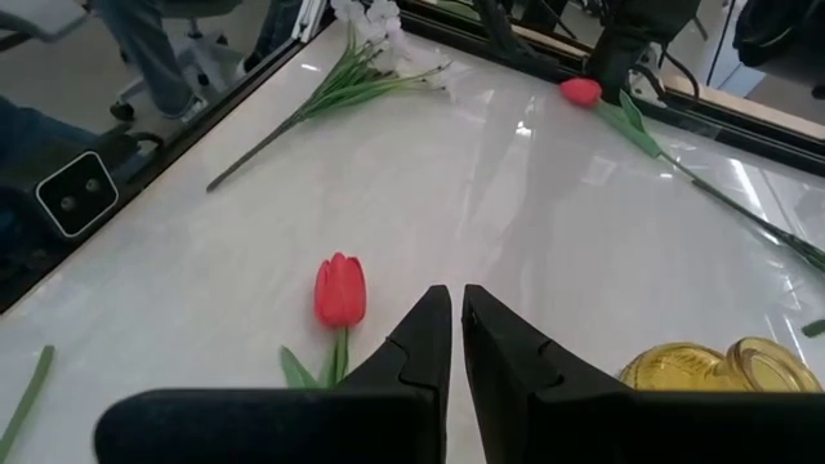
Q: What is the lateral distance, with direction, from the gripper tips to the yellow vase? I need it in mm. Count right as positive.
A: 102
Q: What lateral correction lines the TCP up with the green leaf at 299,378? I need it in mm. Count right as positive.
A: -78
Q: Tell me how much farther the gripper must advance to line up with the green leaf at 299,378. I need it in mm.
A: 96
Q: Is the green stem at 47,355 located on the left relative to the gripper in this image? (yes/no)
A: Yes.
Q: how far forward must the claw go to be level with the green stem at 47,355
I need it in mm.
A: 80
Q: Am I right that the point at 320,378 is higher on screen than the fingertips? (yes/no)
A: No.
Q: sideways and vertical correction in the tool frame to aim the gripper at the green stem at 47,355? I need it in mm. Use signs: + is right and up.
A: (-201, -77)
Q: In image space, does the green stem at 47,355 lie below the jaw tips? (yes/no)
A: Yes.
